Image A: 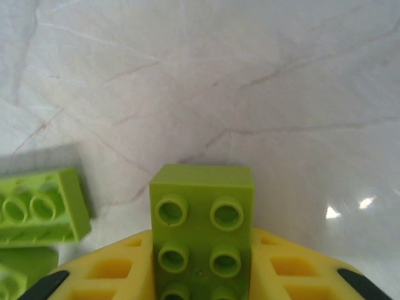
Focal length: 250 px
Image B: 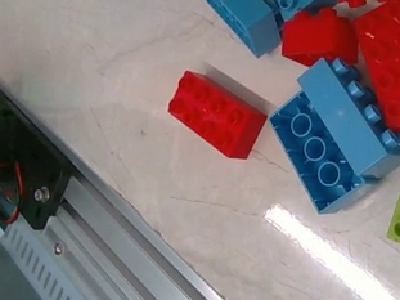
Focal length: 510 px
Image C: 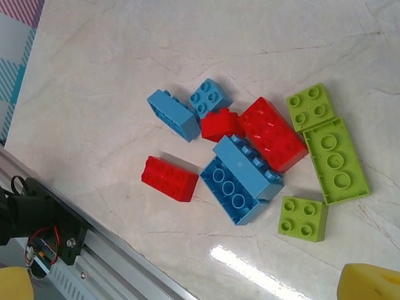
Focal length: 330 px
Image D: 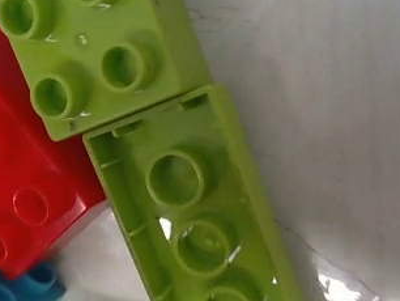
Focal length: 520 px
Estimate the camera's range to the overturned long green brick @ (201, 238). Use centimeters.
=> About 11.3cm.
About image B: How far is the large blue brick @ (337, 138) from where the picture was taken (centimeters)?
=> About 24.8cm.
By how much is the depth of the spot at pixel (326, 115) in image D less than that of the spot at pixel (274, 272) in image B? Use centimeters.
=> 19.6cm.
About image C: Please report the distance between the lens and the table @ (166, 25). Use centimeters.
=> About 41.7cm.
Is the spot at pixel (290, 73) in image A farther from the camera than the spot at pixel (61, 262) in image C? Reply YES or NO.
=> NO.
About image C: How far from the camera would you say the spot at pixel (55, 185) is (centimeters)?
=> About 51.5cm.
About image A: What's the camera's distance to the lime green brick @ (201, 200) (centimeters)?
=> About 7.3cm.
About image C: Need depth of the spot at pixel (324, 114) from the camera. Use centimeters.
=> About 26.1cm.
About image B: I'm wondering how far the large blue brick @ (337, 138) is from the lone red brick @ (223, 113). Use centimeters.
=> About 8.9cm.
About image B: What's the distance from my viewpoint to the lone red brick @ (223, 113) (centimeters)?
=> About 31.7cm.
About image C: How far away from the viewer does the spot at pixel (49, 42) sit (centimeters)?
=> About 60.5cm.
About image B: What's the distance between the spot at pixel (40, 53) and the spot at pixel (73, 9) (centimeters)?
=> About 5.9cm.
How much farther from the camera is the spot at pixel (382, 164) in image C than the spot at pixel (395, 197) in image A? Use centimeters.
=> 16.8cm.
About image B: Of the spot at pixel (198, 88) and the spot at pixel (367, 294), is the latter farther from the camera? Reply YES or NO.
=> NO.
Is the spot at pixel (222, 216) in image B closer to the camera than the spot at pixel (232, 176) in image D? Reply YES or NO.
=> NO.
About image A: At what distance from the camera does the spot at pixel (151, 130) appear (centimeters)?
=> About 9.9cm.
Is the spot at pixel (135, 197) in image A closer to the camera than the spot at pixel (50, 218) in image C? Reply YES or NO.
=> YES.
